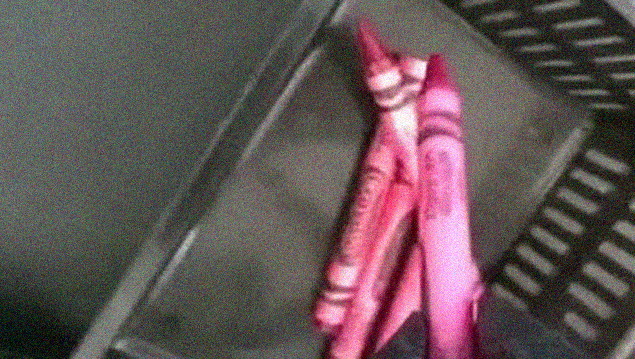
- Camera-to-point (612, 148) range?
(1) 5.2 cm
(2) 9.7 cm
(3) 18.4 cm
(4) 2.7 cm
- (3)
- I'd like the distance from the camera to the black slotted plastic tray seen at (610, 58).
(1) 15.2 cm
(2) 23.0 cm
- (1)
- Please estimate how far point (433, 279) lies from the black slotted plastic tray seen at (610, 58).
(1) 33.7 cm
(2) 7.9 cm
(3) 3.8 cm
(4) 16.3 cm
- (2)
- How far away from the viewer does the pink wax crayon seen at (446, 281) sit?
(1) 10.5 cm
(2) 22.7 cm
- (1)
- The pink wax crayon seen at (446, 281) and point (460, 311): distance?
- 0.5 cm.
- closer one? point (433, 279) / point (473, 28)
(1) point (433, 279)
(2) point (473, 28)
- (1)
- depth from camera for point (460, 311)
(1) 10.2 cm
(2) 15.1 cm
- (1)
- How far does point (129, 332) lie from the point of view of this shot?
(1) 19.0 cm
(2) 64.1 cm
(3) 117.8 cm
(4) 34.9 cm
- (1)
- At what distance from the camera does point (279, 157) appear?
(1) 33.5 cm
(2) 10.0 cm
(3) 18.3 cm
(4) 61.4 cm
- (3)
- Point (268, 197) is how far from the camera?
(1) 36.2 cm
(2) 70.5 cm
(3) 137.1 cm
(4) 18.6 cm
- (4)
